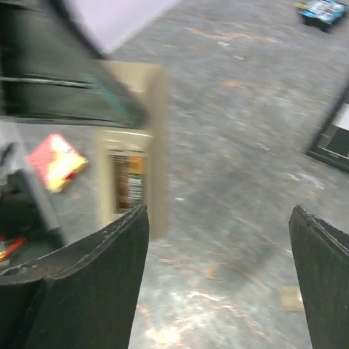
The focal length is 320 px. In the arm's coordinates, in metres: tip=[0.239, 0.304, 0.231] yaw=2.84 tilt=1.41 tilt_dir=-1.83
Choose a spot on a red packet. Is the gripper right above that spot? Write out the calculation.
Red packet: pixel (57, 161)
Going straight down, the gripper lands at: (273, 290)
Offset right in the image ≈ -0.314 m
Offset up in the image ≈ 0.200 m
Image right, in the arm's axes = (cos(yaw), sin(yaw)) = (cos(2.84), sin(2.84)) = (-0.955, 0.297)
Image up, in the arm's axes = (-sin(yaw), cos(yaw)) = (-0.297, -0.955)
Move = offset right · image right + offset up · image up = -0.314 · (-0.955, 0.297) + 0.200 · (-0.297, -0.955) = (0.240, -0.284) m
New position = tip + move = (0.239, 0.304) + (0.240, -0.284) = (0.479, 0.020) m
Length of the move = √(0.240² + (-0.284)²) = 0.372 m
Lined up (within 0.02 m)? 0.372 ≥ 0.02, so no
